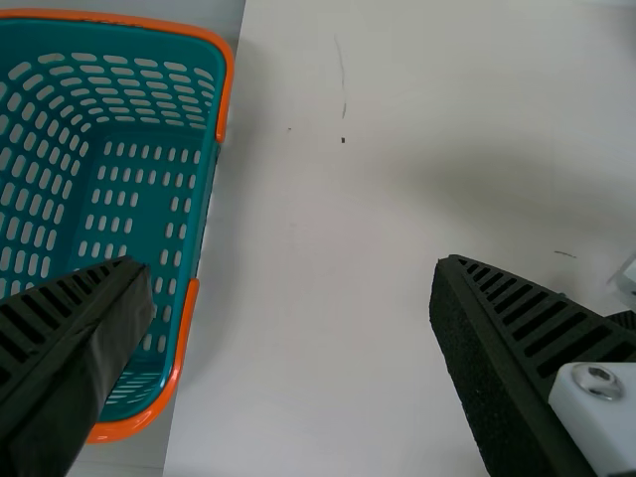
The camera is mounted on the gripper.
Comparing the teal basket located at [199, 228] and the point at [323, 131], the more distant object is the point at [323, 131].
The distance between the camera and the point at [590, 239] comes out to 403 millimetres.
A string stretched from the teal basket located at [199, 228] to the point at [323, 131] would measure 172 millimetres.
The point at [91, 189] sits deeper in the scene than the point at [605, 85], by 83 millimetres.
